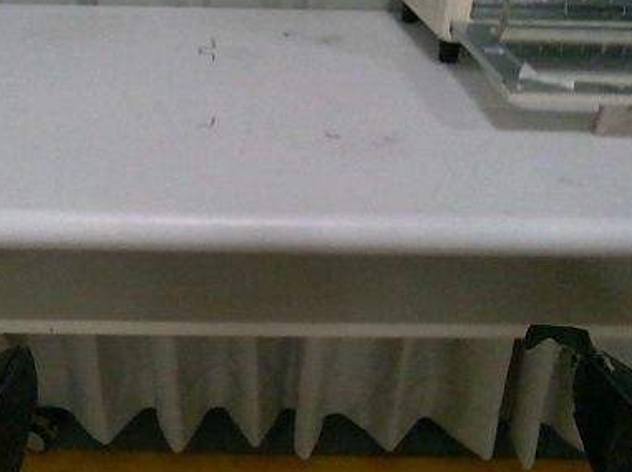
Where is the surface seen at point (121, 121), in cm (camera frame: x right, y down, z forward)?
(-14.9, -8.8, 49.1)

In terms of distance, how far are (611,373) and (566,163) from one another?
408mm

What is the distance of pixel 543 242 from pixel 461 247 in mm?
47

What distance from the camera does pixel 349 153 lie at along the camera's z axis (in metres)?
0.474

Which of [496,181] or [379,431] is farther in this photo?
[379,431]

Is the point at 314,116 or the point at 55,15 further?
the point at 55,15

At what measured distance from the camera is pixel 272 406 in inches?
38.29

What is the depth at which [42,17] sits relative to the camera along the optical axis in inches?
27.31

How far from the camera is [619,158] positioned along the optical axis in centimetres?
49.2

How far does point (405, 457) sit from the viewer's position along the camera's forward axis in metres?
1.004

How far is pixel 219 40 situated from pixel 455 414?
0.630 m

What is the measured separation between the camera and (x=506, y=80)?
0.478m

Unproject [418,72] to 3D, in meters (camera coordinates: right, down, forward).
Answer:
(0.095, -0.155, 0.634)

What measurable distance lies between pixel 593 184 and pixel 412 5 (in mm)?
296

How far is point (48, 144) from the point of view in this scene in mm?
451

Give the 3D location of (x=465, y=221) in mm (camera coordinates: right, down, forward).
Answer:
(89, -9, 414)

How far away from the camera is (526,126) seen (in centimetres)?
52.9

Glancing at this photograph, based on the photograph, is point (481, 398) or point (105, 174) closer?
point (105, 174)

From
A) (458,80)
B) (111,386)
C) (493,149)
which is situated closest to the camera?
(493,149)

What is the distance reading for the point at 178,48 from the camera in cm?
64.7

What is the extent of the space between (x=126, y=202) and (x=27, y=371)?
31.5 centimetres

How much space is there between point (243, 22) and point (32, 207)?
16.98 inches

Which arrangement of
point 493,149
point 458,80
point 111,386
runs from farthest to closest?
point 111,386 → point 458,80 → point 493,149
